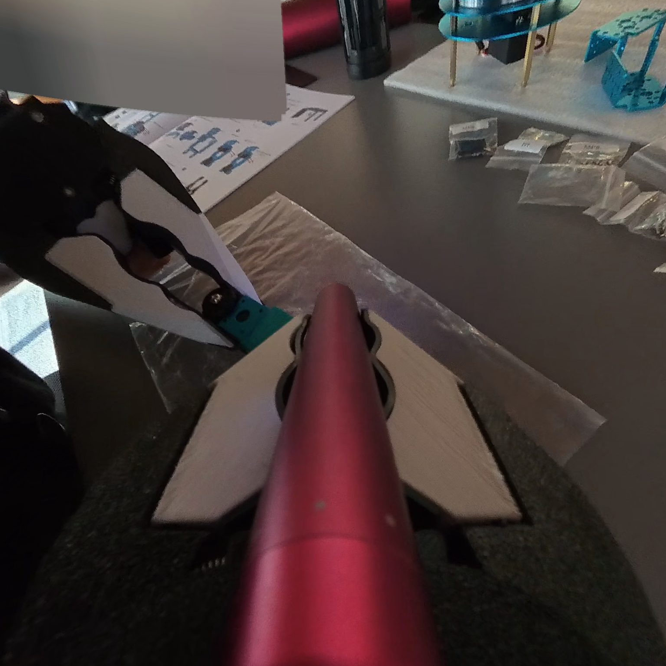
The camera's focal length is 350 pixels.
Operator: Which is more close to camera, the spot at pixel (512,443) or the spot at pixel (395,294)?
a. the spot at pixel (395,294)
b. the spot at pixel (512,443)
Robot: b
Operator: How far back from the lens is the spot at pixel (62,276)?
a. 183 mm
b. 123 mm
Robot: a
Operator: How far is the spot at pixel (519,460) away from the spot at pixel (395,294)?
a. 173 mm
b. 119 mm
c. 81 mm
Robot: a
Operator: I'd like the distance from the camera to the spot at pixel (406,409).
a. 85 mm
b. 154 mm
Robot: a
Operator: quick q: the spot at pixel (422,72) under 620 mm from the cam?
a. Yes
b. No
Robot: a
